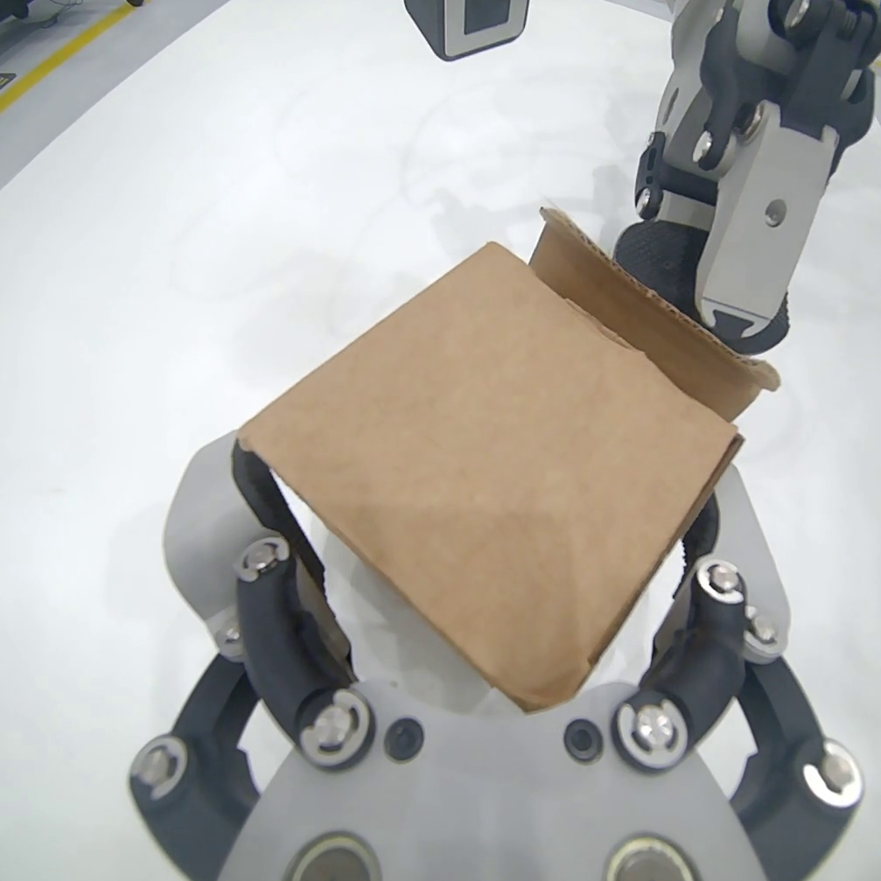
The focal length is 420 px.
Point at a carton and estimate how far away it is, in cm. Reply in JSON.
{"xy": [489, 396], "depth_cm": 9.6}
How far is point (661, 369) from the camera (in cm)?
11.1
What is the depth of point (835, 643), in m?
0.16
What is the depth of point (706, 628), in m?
0.08
